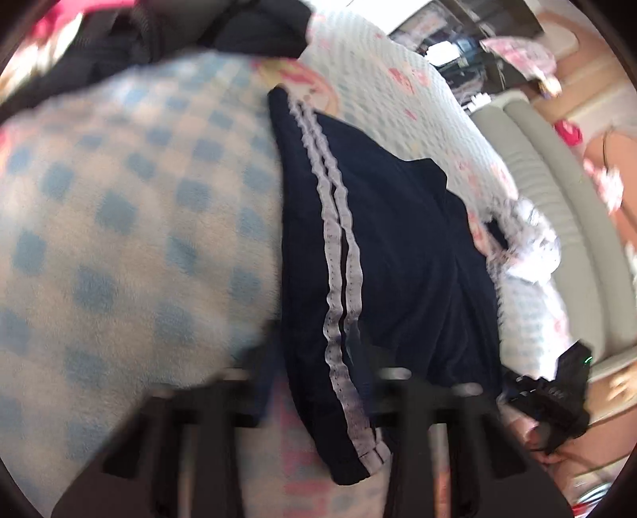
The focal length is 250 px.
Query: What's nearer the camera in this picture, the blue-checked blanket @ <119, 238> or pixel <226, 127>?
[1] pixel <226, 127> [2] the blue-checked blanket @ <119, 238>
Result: [2]
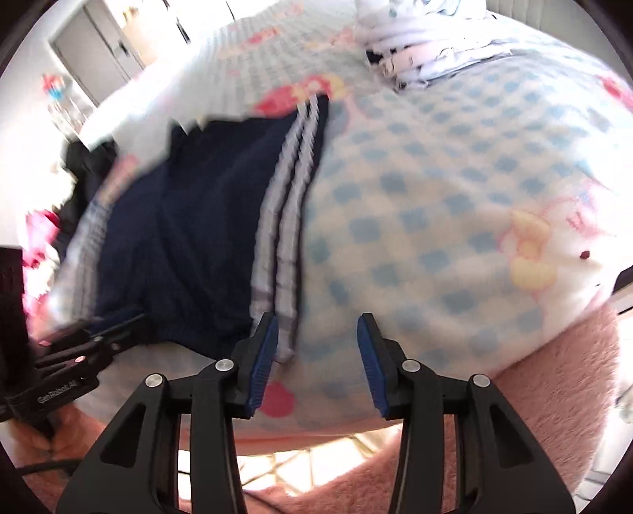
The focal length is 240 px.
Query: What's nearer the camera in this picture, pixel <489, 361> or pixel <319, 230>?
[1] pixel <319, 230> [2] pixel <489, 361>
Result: [2]
